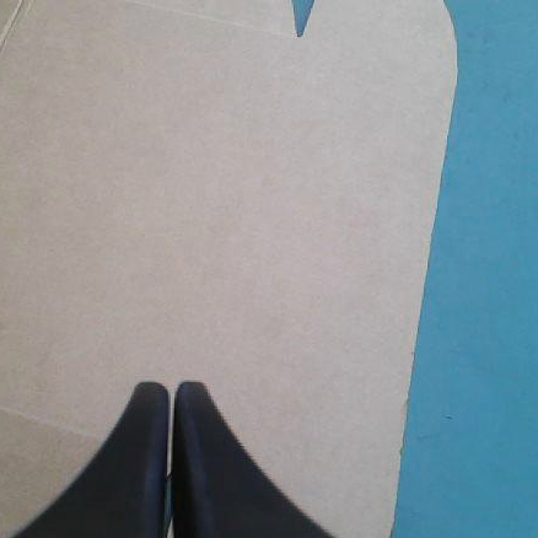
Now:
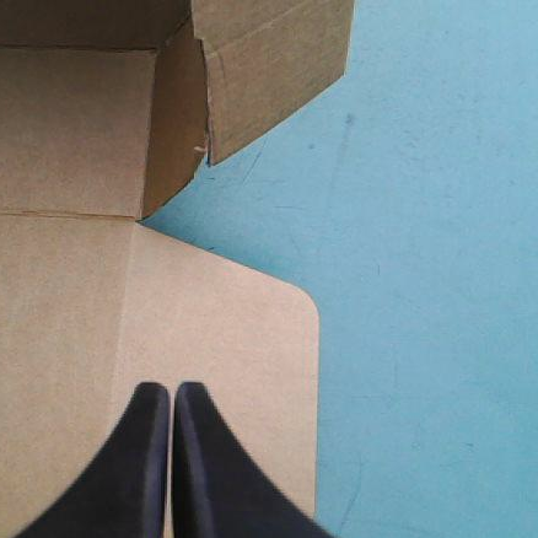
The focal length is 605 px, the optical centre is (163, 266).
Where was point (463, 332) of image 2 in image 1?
[451, 299]
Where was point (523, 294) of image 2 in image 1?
[517, 259]
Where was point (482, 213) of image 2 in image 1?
[481, 168]
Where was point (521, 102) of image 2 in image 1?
[533, 44]
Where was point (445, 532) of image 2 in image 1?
[416, 509]
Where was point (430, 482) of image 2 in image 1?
[405, 456]
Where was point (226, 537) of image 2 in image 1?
on the gripper
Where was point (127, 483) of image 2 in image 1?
on the gripper
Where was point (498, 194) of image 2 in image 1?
[500, 148]
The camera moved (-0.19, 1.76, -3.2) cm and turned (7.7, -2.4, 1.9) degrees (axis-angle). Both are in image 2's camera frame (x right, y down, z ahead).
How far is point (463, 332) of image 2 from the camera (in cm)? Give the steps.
In image 1: (451, 299)
Lens distortion: small
Without the rotation = (451, 299) rotated by (-7.7, 2.4, -1.9) degrees = (490, 373)
Disparity in y = 373 − 332 = 41 px
Pixels from centre = 373 − 266 = 107 px
Depth = (focal length × move down − pixels from centre × move ahead) / disparity = (605 × 1.76 − 107 × (-3.2)) / 41 = (1064.8 − (-342.4)) / 41 = 1407.2 / 41 = 34.3 cm
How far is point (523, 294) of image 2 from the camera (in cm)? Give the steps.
In image 1: (517, 259)
Lens distortion: small
Without the rotation = (517, 259) rotated by (-7.7, 2.4, -1.9) degrees = (555, 329)
Disparity in y = 329 − 294 = 35 px
Pixels from centre = 329 − 266 = 63 px
Depth = (focal length × move down − pixels from centre × move ahead) / disparity = (605 × 1.76 − 63 × (-3.2)) / 35 = (1064.8 − (-201.6)) / 35 = 1266.4 / 35 = 36.2 cm
